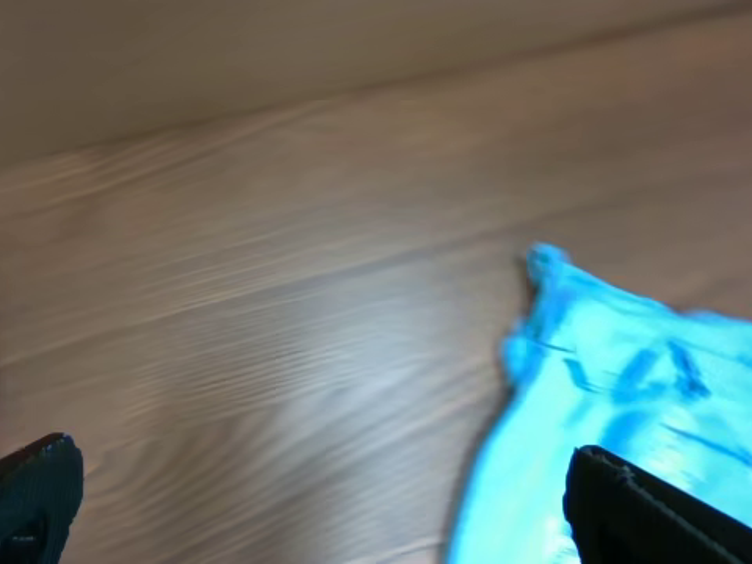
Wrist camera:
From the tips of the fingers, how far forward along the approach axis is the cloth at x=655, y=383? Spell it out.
two hundred fifty millimetres
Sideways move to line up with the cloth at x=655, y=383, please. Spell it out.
two hundred fifty-seven millimetres right
